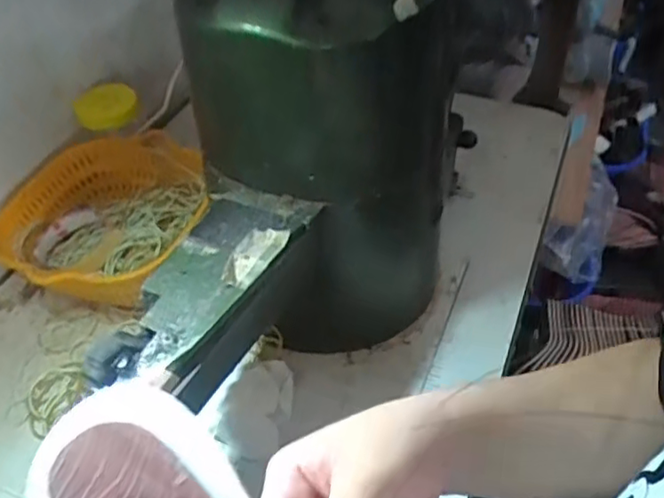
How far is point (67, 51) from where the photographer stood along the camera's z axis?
2.093 ft

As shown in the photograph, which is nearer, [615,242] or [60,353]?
[60,353]

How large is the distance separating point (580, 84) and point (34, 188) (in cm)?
91.2

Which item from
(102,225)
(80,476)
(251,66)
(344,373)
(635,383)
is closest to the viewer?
(80,476)

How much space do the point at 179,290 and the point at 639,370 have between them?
0.291m

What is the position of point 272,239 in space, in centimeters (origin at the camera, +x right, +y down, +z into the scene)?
(-4.2, -0.6, 42.8)

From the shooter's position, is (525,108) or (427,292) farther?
(525,108)

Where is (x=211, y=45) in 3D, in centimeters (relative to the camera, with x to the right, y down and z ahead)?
(-8.2, -13.7, 41.5)

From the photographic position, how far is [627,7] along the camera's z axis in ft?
3.872

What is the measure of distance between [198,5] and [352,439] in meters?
0.294

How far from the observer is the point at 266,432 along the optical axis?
0.517m

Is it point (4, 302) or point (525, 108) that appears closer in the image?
point (4, 302)

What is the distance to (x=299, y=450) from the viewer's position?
0.308 meters

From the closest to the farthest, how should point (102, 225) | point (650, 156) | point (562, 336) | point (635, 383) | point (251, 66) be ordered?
point (635, 383)
point (251, 66)
point (102, 225)
point (562, 336)
point (650, 156)

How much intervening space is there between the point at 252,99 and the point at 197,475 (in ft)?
0.875

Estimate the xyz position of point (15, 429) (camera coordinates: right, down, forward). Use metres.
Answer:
(-0.275, 0.157, 0.533)

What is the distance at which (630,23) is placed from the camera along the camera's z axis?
48.64 inches

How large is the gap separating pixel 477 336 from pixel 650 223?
999 millimetres

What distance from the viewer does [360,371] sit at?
56.2 cm

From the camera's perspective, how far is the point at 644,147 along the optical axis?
1.461m

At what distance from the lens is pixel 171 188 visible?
0.670m

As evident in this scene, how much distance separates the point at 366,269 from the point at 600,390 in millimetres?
333

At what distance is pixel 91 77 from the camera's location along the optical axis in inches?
26.22
